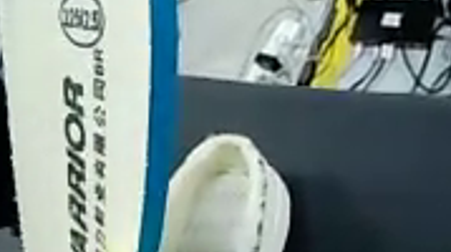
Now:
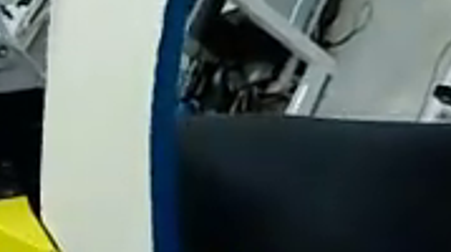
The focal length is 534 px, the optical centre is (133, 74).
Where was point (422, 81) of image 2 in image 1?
[243, 47]
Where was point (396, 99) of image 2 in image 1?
[219, 60]
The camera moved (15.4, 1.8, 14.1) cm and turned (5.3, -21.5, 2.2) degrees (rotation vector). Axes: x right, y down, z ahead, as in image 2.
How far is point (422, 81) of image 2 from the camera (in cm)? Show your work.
In image 1: (243, 47)
Lens distortion: too large to triangulate
Depth ~ 123.9 cm
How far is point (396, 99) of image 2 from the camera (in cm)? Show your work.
In image 1: (219, 60)
Lens distortion: too large to triangulate
Depth ~ 129.1 cm
